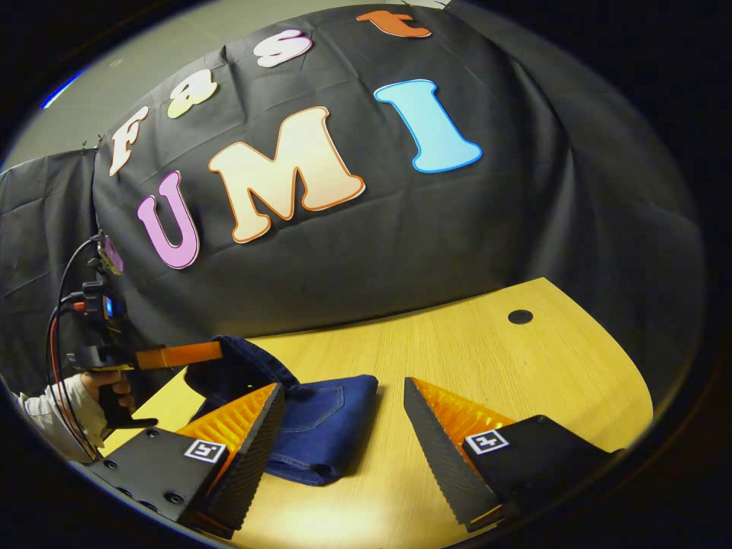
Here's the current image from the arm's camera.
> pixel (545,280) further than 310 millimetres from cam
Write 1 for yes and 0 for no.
1
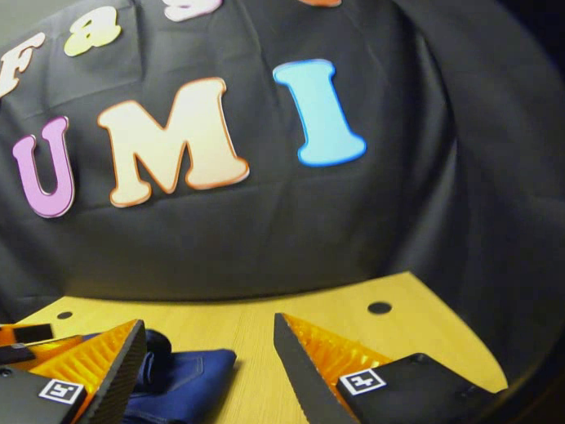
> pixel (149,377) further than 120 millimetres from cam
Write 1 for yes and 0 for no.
1
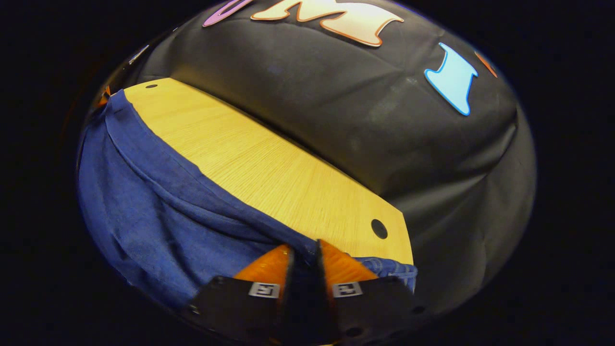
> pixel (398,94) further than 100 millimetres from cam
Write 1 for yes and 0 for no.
1
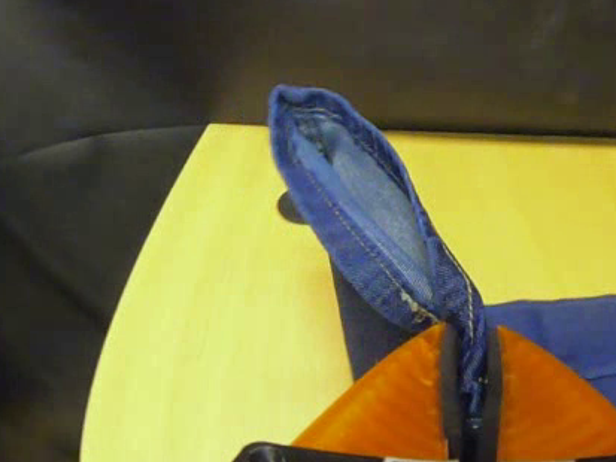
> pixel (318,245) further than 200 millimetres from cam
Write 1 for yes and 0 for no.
1
